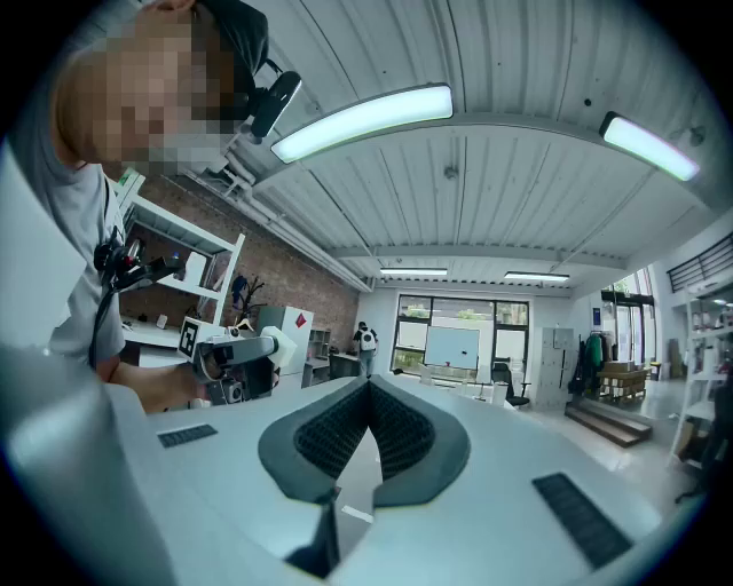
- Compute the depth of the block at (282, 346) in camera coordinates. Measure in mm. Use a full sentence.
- The depth of the block at (282, 346) is 219 mm.
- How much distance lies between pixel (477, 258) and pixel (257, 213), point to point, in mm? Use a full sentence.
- Between pixel (477, 258) and pixel (257, 213), the distance is 3163 mm.
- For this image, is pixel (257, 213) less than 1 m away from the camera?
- no
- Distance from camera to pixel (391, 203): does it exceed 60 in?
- yes
